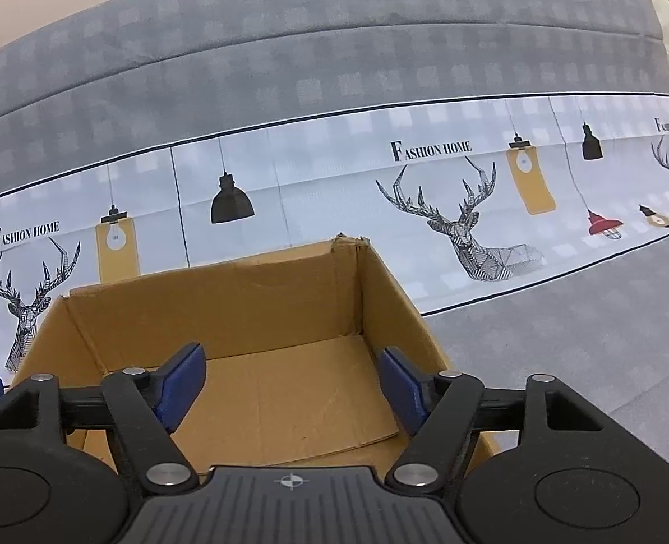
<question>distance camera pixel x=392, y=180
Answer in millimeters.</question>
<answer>It's about 575 mm away.</answer>
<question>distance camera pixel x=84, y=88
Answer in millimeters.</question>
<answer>It's about 490 mm away.</answer>
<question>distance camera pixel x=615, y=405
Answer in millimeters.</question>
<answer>It's about 315 mm away.</answer>
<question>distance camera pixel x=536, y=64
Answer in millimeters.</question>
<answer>It's about 596 mm away.</answer>
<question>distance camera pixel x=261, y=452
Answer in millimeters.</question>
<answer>It's about 300 mm away.</answer>
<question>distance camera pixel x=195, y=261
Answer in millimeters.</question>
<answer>It's about 529 mm away.</answer>
